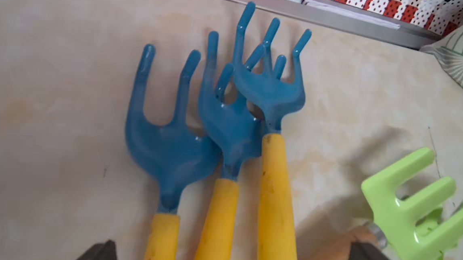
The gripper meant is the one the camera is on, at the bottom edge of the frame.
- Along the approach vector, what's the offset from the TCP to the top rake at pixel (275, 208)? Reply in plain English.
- The top rake at pixel (275, 208) lies ahead of the gripper tips, along the gripper axis, by 0.068 m.
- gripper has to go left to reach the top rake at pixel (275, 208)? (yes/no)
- no
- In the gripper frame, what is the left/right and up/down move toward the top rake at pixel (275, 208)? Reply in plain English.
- Aligning the claw with the top rake at pixel (275, 208) in gripper coordinates takes 0.030 m right and 0.050 m down.
